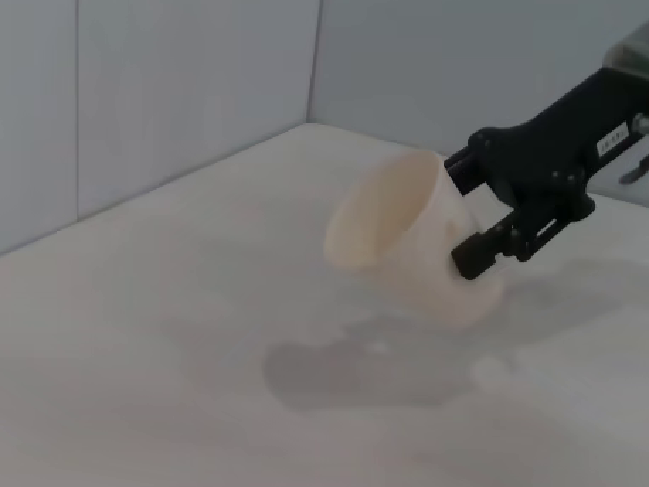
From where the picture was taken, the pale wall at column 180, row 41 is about 70.9 centimetres away.
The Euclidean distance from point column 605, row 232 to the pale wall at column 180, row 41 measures 41.2 centimetres.
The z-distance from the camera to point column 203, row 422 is 45.4 centimetres.
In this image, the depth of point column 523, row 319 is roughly 61.0 centimetres.
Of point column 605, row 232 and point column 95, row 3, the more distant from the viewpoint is point column 605, row 232.
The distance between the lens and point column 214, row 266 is 62.1 centimetres.
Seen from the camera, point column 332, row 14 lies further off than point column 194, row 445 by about 48.8 centimetres.
